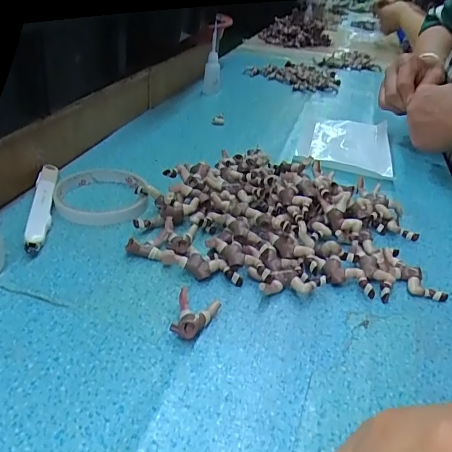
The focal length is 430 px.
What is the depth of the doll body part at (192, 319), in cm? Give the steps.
Opposite edges: (187, 288), (169, 329)
True size parallel to the image plane ≈ 2.9 cm
Size in the image = √((187 − 169)² + (329 − 288)²) = 45 px
Distance = focal length × true size / size in the image = 430 × 2.9 / 45 = 27.7 cm
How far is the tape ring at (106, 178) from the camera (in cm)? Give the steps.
Opposite edges: (53, 198), (148, 198)
True size parallel to the image plane ≈ 9.0 cm
Size in the image = 148 − 53 = 95 px
Distance = focal length × true size / size in the image = 430 × 9.0 / 95 = 40.7 cm
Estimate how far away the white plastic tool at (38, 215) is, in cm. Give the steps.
Opposite edges: (52, 164), (31, 255)
True size parallel to the image plane ≈ 8.1 cm
Size in the image = √((52 − 31)² + (255 − 164)²) = 93 px
Distance = focal length × true size / size in the image = 430 × 8.1 / 93 = 37.5 cm
